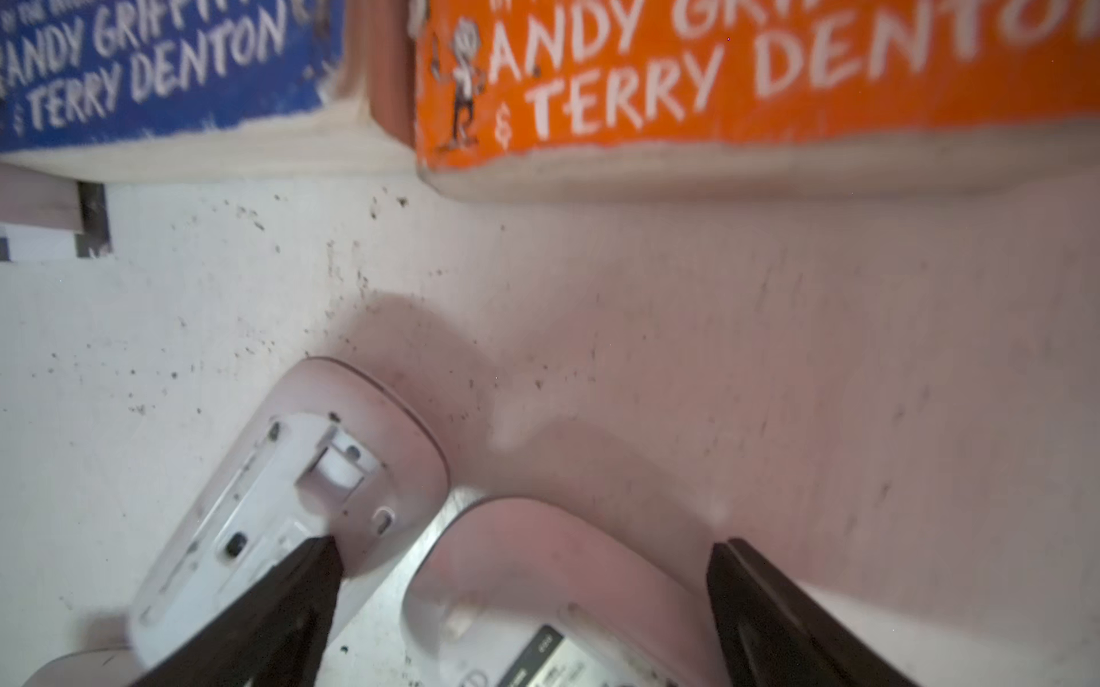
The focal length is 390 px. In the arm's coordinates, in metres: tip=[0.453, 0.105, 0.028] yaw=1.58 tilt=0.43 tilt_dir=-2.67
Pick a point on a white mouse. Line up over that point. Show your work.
White mouse: at (565, 573)
Where the gripper would land: (534, 561)
Error right in the image ≈ 0.009 m
Error up in the image ≈ 0.002 m
Image right, in the arm's axes = (cos(yaw), sin(yaw)) = (cos(1.58), sin(1.58)) = (-0.009, 1.000)
Image up, in the arm's axes = (-sin(yaw), cos(yaw)) = (-1.000, -0.009)
Move = error right × image right + error up × image up = 0.009 × (-0.009, 1.000) + 0.002 × (-1.000, -0.009) = (-0.002, 0.009) m
Goal = tip + move = (0.453, 0.105) + (-0.002, 0.009) = (0.451, 0.114) m
Length of the move = √((-0.002)² + 0.009²) = 0.009 m
Lined up to begin with (within 0.02 m)? 0.009 < 0.02, so yes
